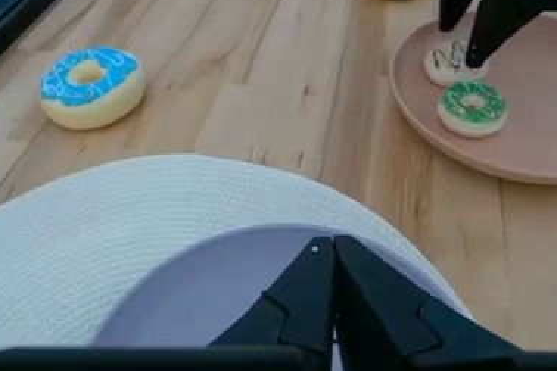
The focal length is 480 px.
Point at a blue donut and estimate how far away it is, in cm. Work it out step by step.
Pixel: (120, 64)
Endpoints: (42, 99), (125, 53)
Span in pixels = sqrt((125 - 42)**2 + (99 - 53)**2) = 95 px
True span ~ 7.3 cm
Depth = focal length * true span / span in pixels = 480 * 7.3 / 95 = 36.9 cm
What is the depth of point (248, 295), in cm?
26.7
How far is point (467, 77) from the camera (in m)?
0.371
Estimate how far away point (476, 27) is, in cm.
33.3
